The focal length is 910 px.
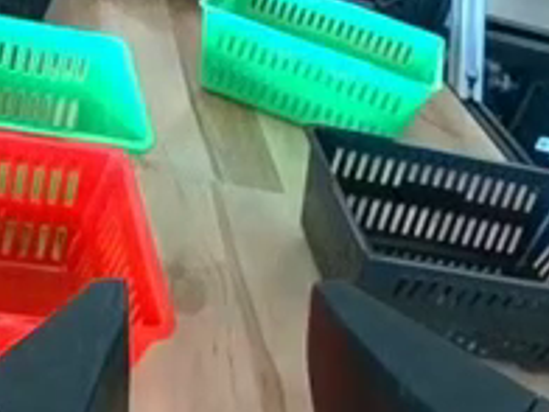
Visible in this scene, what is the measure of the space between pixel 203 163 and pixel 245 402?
7.25 inches

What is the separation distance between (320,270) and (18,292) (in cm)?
15.5

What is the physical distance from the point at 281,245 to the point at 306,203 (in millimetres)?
25

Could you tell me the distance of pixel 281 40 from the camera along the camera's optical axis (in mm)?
557

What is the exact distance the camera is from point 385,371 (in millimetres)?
84

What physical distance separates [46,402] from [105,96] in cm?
41.1

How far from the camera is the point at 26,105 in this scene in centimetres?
47.3

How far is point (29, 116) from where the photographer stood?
1.566ft

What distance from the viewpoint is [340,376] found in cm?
9.5

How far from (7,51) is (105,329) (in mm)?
399

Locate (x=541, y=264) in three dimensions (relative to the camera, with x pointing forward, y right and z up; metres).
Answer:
(0.508, 0.140, -0.031)

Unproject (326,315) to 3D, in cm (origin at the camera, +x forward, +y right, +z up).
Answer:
(9.9, 0.5, -1.2)

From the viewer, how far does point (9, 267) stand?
0.372 meters

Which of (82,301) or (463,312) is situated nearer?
(82,301)

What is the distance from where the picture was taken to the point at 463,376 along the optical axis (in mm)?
82

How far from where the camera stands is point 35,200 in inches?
14.26

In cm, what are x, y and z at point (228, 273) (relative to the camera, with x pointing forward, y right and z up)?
(42.7, -2.3, -3.1)

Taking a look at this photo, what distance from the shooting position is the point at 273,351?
38.9 centimetres

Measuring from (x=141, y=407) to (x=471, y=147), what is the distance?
394 mm
